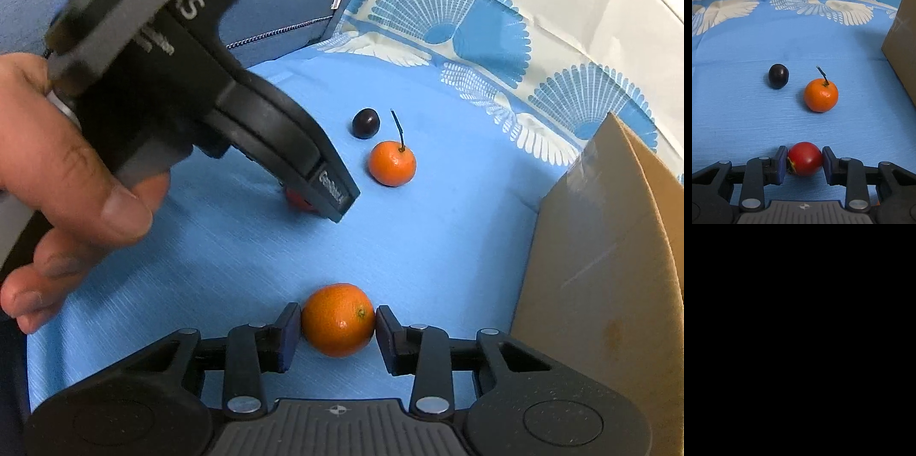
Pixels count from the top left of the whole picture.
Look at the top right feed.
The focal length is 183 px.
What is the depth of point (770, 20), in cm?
31.4
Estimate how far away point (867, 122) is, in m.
0.208
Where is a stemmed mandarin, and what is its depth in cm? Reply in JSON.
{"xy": [821, 94], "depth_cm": 18.9}
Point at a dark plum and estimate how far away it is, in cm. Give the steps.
Position in the image: (778, 76)
Edges: (778, 63), (778, 89)
Span in the image = 89 - 63 = 26 px
True span ~ 3.0 cm
Distance = focal length * true span / span in the image = 183 * 3.0 / 26 = 21.1 cm
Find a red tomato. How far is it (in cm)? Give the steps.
Position in the image: (805, 158)
Edges: (804, 141), (804, 176)
Span in the image = 176 - 141 = 35 px
True span ~ 2.8 cm
Distance = focal length * true span / span in the image = 183 * 2.8 / 35 = 14.6 cm
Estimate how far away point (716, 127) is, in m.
0.175
